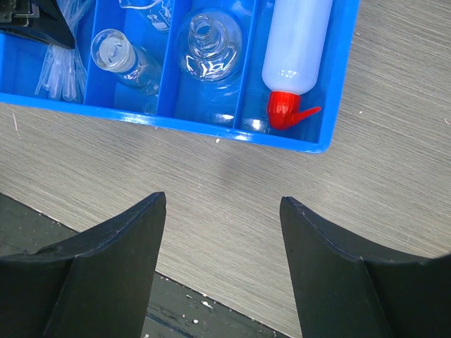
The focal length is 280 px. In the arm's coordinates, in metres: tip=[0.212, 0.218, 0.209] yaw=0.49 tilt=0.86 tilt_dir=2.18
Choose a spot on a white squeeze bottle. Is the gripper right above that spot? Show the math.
White squeeze bottle: at (299, 22)
Going straight down, the gripper lands at: (244, 179)
Error right in the picture ≈ 0.056 m
Error up in the picture ≈ 0.160 m
Picture right, in the arm's axes = (cos(yaw), sin(yaw)) = (cos(0.49), sin(0.49)) = (0.882, 0.471)
Picture up, in the arm's axes = (-sin(yaw), cos(yaw)) = (-0.471, 0.882)
Move = error right * picture right + error up * picture up = 0.056 * (0.882, 0.471) + 0.160 * (-0.471, 0.882) = (-0.026, 0.167) m
New position = tip + move = (0.212, 0.218) + (-0.026, 0.167) = (0.186, 0.385) m
Distance to move = sqrt((-0.026)^2 + 0.167^2) = 0.169 m
Lined up (within 0.02 m)? 0.169 >= 0.02, so no
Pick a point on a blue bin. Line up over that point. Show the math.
Blue bin: at (108, 100)
Going straight down, the gripper lands at: (244, 179)
Error right in the picture ≈ -0.168 m
Error up in the picture ≈ 0.097 m
Picture right, in the arm's axes = (cos(yaw), sin(yaw)) = (cos(0.49), sin(0.49)) = (0.882, 0.471)
Picture up, in the arm's axes = (-sin(yaw), cos(yaw)) = (-0.471, 0.882)
Move = error right * picture right + error up * picture up = -0.168 * (0.882, 0.471) + 0.097 * (-0.471, 0.882) = (-0.194, 0.006) m
New position = tip + move = (0.212, 0.218) + (-0.194, 0.006) = (0.018, 0.224) m
Distance to move = sqrt((-0.194)^2 + 0.006^2) = 0.194 m
Lined up before moving (within 0.02 m)? 0.194 >= 0.02, so no
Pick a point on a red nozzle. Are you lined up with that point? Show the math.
Red nozzle: at (284, 105)
Going straight down, the gripper lands at: (244, 179)
Error right in the picture ≈ 0.044 m
Error up in the picture ≈ 0.082 m
Picture right, in the arm's axes = (cos(yaw), sin(yaw)) = (cos(0.49), sin(0.49)) = (0.882, 0.471)
Picture up, in the arm's axes = (-sin(yaw), cos(yaw)) = (-0.471, 0.882)
Move = error right * picture right + error up * picture up = 0.044 * (0.882, 0.471) + 0.082 * (-0.471, 0.882) = (0.000, 0.093) m
New position = tip + move = (0.212, 0.218) + (0.000, 0.093) = (0.212, 0.311) m
Distance to move = sqrt(0.000^2 + 0.093^2) = 0.093 m
Lined up (within 0.02 m)? 0.093 >= 0.02, so no
